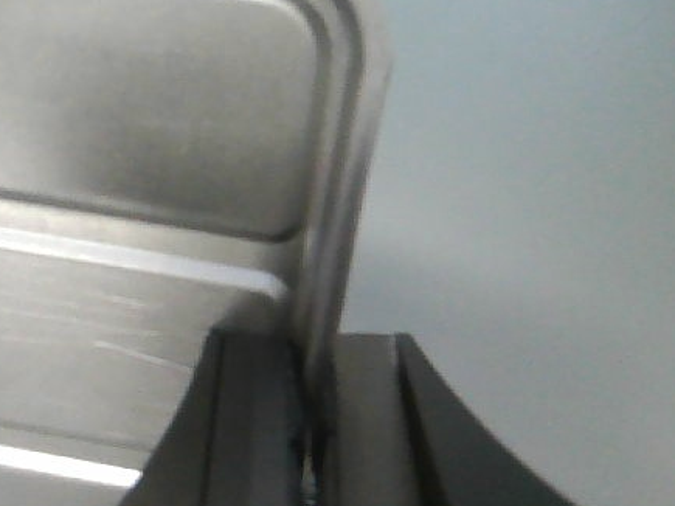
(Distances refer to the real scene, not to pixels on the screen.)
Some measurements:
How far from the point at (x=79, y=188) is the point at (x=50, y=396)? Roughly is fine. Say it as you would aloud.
Four centimetres
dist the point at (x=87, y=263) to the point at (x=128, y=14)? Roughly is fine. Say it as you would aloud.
Four centimetres
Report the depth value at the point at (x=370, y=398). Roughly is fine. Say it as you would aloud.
Ten centimetres
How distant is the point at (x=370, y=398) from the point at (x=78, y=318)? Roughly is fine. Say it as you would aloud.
Five centimetres
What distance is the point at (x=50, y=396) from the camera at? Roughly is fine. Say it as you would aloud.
Thirteen centimetres
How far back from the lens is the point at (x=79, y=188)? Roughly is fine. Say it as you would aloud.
Eleven centimetres
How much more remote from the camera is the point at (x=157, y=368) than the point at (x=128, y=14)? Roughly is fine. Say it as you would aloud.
Two centimetres
